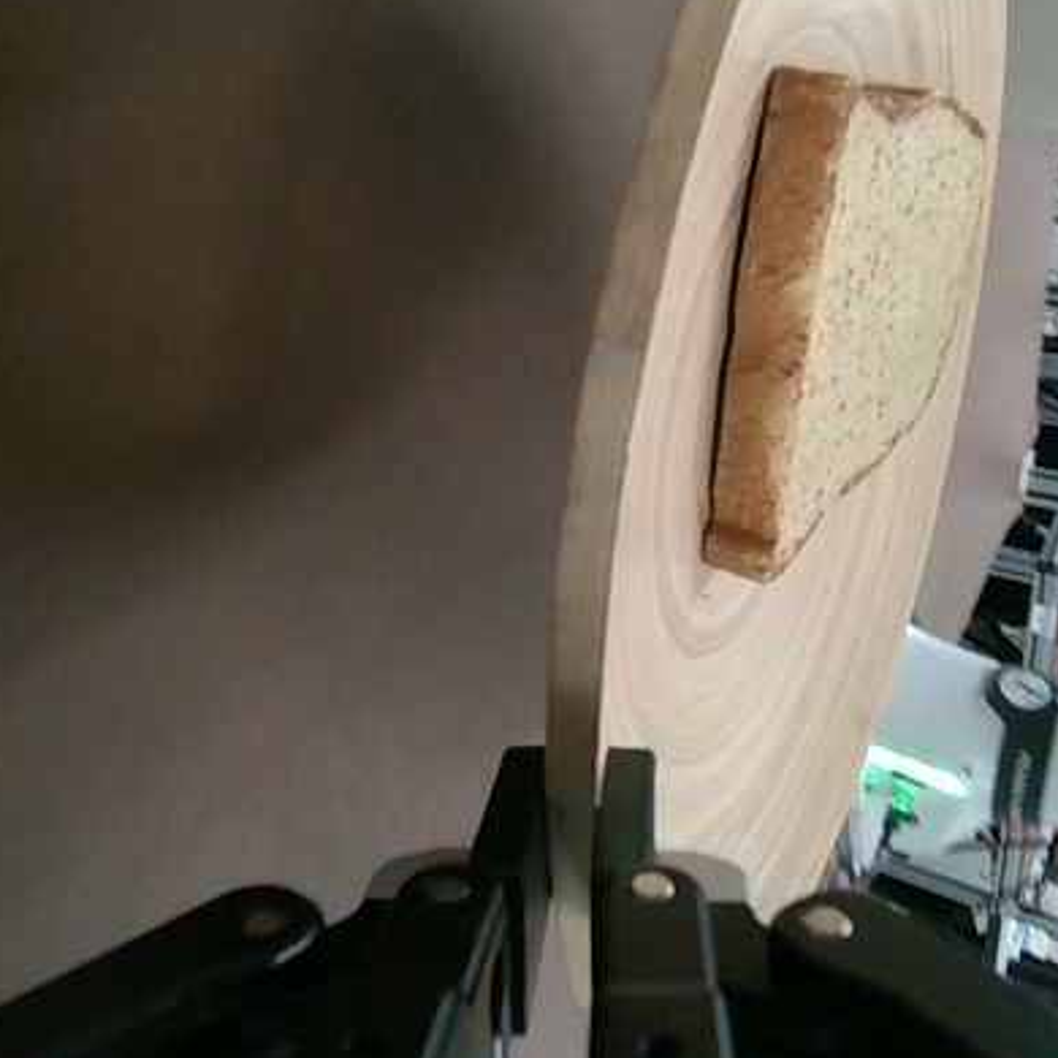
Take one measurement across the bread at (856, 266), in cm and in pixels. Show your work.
Real size ≈ 10.1 cm
Edge pixels: (810, 538), (887, 86)
Size in the image = √((887 - 810)² + (538 - 86)²) = 459 px
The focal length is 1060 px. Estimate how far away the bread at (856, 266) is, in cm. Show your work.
Depth = focal length · real size / size in the image = 1060 · 10.1 / 459 = 23.3 cm
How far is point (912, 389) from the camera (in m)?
0.301
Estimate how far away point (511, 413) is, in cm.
34.5
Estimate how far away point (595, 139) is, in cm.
35.8
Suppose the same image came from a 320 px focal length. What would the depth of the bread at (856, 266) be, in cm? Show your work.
Depth = focal length · real size / size in the image = 320 · 10.1 / 459 = 7.0 cm
